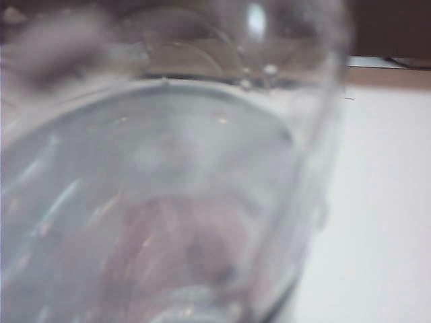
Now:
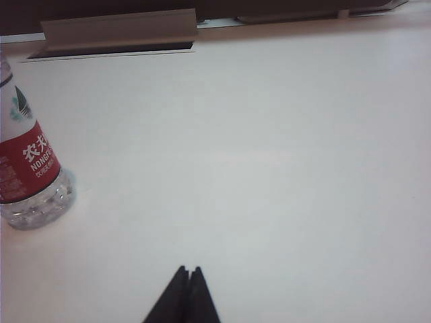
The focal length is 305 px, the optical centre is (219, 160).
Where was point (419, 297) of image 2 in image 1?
out of view
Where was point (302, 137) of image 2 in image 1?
out of view
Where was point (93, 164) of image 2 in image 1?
out of view
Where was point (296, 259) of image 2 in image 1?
out of view
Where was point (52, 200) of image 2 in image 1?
out of view
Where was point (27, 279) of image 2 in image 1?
out of view
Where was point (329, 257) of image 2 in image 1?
out of view
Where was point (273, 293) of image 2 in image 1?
out of view
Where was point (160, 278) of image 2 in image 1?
out of view
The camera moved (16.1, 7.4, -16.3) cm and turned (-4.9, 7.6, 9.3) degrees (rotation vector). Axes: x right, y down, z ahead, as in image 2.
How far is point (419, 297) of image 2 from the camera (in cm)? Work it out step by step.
In image 1: out of view, so can't triangulate
Depth ≈ 19.1 cm
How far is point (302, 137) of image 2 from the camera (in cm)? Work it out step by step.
In image 1: out of view, so can't triangulate
Depth ≈ 33.6 cm
